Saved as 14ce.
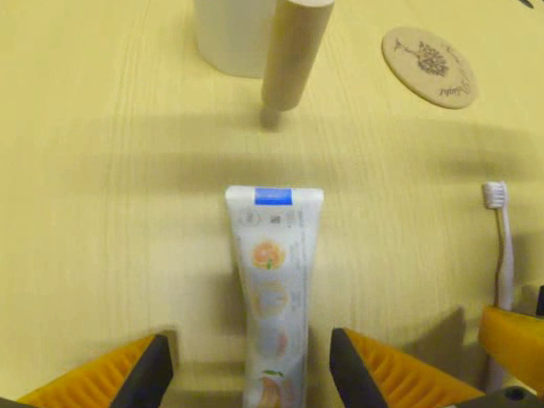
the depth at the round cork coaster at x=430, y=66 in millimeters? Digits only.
256
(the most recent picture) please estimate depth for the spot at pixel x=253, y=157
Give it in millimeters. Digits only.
207
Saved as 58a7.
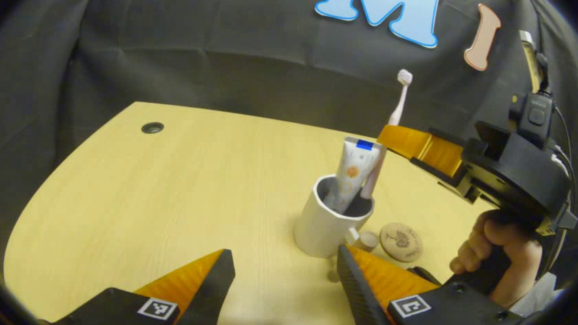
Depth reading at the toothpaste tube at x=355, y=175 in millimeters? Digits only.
242
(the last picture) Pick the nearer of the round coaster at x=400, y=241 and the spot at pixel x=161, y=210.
spot at pixel x=161, y=210
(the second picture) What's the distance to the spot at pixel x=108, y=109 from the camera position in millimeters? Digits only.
666
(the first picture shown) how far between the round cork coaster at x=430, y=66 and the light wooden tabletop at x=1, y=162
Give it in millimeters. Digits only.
361
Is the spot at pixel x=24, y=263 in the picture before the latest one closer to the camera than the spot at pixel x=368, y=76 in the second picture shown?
yes
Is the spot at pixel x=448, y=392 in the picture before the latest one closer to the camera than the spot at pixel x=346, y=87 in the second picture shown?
yes
